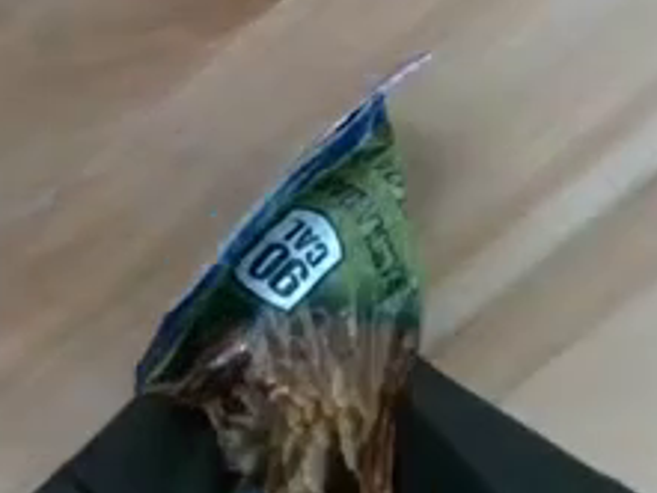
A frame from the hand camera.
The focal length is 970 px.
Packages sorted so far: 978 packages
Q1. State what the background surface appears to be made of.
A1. It appears to be made of light-coloured wood.

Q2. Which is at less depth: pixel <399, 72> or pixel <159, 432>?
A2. pixel <159, 432>

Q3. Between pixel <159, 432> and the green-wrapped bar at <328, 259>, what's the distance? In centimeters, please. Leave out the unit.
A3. 2.3

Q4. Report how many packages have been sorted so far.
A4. 978 packages

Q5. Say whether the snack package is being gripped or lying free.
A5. The snack package is being gripped between the dark fingers of the gripper.

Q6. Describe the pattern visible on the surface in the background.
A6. The surface has a streaky wood-grain pattern in light tan and brown.

